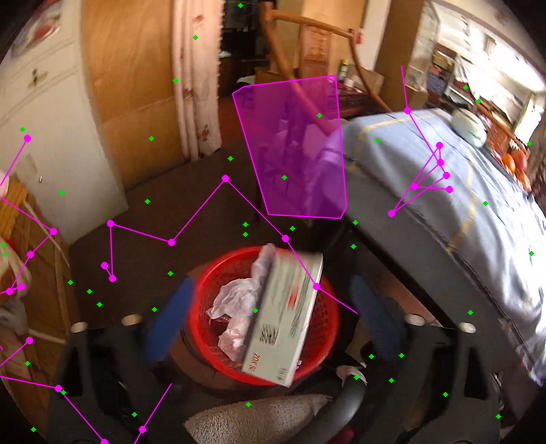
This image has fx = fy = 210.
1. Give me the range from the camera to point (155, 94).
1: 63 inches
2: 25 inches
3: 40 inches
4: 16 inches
3
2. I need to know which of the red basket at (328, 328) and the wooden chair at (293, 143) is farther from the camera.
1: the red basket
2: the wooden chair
2
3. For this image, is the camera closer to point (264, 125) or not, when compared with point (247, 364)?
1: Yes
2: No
2
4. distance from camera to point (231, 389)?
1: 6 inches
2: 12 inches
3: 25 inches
2
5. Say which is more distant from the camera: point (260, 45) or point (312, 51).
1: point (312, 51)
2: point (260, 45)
2
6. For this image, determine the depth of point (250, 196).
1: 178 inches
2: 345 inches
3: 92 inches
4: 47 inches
4
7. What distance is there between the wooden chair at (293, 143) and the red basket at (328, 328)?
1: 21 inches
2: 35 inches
1
